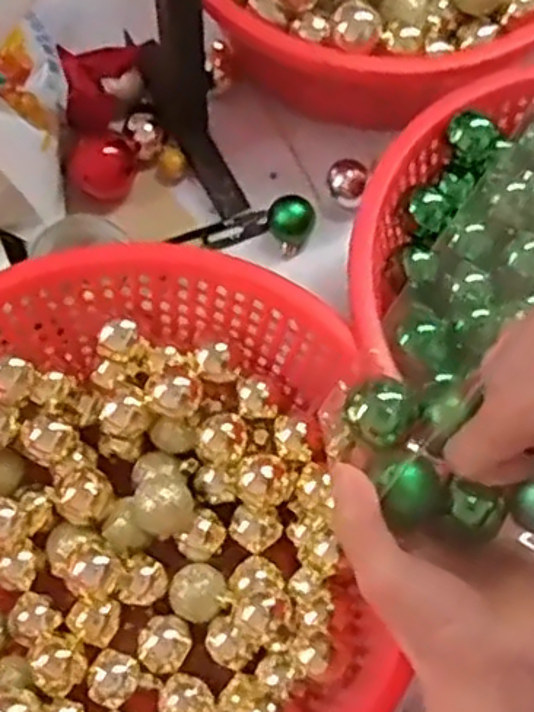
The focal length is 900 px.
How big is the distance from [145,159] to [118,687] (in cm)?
42.9

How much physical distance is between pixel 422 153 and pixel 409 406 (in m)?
0.262

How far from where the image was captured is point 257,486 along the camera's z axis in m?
0.604

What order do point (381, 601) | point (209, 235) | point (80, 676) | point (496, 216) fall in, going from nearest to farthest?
point (381, 601)
point (80, 676)
point (496, 216)
point (209, 235)

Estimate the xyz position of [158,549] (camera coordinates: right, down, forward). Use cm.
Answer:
(-7.5, 13.4, 61.7)

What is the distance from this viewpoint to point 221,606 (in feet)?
1.944

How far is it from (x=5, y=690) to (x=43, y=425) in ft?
0.564

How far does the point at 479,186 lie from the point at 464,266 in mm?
64

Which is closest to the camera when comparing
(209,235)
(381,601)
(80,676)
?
(381,601)

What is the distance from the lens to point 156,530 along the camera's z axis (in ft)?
2.007

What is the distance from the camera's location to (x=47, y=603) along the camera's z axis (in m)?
0.600

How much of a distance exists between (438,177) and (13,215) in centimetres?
34.1

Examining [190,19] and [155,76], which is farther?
[155,76]

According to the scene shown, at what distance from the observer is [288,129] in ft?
2.637

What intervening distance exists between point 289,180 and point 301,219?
64mm

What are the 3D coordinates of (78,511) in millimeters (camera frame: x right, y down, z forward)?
(-128, 105, 604)

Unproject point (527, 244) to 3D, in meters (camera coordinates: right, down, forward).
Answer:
(0.185, -0.079, 0.645)

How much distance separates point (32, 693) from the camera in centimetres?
55.5

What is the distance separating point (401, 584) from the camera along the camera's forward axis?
394mm

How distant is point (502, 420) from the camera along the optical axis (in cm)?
39.9

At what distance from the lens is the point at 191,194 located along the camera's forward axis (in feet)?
2.516

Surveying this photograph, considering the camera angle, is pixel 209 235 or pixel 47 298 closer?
pixel 47 298

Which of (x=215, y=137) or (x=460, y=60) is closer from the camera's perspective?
(x=460, y=60)
